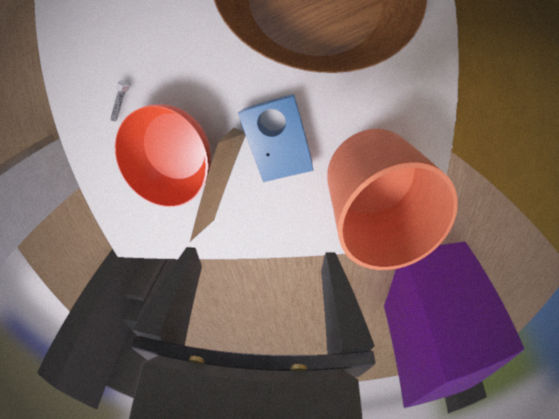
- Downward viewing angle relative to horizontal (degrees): 56
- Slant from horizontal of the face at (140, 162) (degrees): 57
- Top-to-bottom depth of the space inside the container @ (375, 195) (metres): 0.090
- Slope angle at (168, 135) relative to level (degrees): 0
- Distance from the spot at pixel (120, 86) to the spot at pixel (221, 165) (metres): 0.150
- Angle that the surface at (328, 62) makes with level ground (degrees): 68
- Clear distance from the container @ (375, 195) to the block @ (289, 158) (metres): 0.018
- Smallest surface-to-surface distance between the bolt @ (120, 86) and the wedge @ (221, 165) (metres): 0.132
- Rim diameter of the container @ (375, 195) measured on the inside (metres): 0.103
